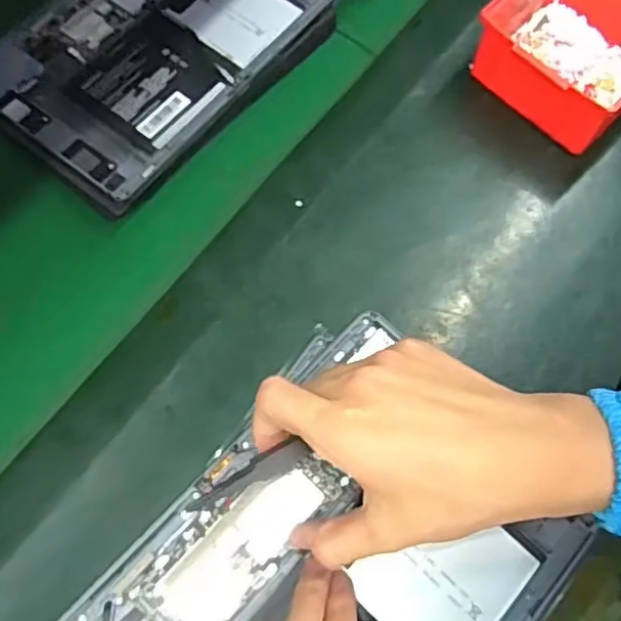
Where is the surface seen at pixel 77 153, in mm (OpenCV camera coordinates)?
(-163, -112, 485)

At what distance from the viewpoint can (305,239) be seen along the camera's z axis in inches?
18.45

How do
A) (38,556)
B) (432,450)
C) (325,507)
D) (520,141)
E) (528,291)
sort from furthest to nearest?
(520,141) → (528,291) → (38,556) → (325,507) → (432,450)

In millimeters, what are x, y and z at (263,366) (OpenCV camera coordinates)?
(-29, 36, 441)

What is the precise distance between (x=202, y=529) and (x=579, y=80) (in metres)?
0.44

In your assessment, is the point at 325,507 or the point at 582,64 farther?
the point at 582,64

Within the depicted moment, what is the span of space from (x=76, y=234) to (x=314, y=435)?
28.2 cm

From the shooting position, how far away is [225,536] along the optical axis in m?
0.34

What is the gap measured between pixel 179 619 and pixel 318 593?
0.07 meters

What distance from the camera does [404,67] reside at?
0.52m

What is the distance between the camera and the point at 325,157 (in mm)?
495

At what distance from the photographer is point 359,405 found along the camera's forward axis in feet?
0.94

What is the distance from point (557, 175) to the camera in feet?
1.60

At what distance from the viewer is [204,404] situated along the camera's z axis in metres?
0.43

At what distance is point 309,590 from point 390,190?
285 millimetres

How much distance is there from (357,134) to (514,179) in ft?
0.40

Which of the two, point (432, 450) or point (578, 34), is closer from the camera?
point (432, 450)

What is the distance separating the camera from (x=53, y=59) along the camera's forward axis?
513 mm

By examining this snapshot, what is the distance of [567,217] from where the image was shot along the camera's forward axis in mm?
473

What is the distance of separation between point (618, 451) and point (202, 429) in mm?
250

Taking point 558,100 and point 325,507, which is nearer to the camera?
point 325,507

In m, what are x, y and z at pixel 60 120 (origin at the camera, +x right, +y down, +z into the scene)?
(-0.179, -0.139, 0.498)

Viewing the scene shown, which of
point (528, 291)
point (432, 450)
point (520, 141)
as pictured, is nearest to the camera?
point (432, 450)
